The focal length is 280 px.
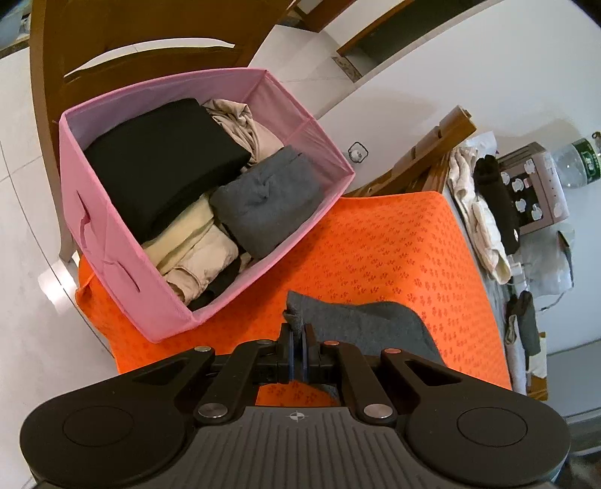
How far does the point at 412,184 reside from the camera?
2.354 ft

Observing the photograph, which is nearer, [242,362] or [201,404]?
[201,404]

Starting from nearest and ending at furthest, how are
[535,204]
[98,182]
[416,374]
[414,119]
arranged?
[416,374], [98,182], [535,204], [414,119]

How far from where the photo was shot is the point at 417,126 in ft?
3.394

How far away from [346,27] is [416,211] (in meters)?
3.240

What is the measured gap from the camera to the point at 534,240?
854 millimetres

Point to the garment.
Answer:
[361,327]

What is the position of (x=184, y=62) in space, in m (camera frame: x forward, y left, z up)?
(0.320, 0.170, 0.301)

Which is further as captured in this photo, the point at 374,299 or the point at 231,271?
the point at 231,271

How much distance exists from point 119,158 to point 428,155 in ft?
2.334

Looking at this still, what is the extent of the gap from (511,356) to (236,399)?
841 millimetres

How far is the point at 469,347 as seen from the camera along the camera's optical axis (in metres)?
0.375

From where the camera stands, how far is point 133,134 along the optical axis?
0.938ft

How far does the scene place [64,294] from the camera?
2.066 feet

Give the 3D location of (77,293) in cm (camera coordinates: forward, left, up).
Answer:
(38.3, 38.5, -5.3)

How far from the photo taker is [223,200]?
1.191ft

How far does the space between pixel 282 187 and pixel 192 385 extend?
0.361 metres

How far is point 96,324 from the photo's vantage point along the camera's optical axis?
44.3 cm

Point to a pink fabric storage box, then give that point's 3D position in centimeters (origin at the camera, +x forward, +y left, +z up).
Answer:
[113,241], at (23.1, 17.8, 2.1)
